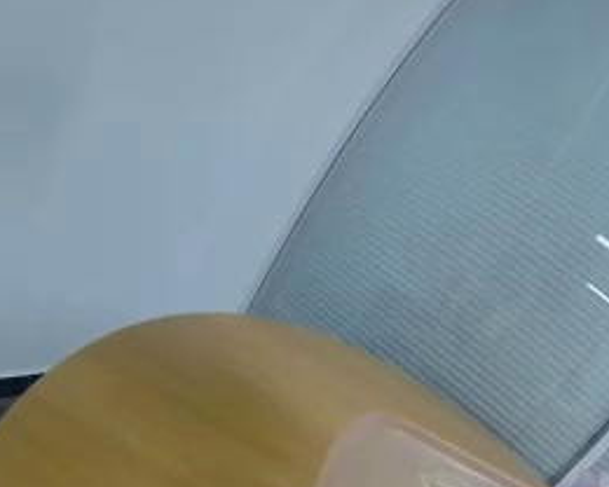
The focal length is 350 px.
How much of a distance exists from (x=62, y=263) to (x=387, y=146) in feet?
2.951

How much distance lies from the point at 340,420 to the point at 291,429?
88 mm

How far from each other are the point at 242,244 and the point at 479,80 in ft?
2.724

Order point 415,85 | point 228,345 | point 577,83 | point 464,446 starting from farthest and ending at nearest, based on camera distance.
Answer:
point 415,85
point 577,83
point 464,446
point 228,345

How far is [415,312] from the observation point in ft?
2.806

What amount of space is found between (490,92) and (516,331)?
24.93 inches

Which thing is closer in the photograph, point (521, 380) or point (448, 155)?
point (521, 380)

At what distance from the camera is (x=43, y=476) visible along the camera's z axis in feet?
0.535

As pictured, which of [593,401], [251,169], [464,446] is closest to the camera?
[464,446]

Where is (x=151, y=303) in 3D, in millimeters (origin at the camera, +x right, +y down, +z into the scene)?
(-483, 164, 1096)

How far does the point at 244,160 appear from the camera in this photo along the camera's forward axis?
3.669 ft

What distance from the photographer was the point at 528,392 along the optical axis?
66.8 cm

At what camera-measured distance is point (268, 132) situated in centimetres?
111.6

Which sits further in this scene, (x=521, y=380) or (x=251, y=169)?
(x=251, y=169)

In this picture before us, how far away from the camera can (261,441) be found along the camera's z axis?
289mm

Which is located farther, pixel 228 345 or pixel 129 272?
pixel 129 272

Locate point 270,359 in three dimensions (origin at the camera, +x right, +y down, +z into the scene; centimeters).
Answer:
(-4.9, 15.1, 45.8)

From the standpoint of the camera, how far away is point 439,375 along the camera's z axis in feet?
2.574

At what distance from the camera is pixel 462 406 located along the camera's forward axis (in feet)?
2.406

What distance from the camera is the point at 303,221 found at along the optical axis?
42.77 inches

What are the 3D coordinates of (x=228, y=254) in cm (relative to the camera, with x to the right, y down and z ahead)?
(-24.1, 2.8, 116.5)

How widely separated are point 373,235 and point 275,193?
1.147 feet

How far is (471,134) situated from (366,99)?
0.324 m
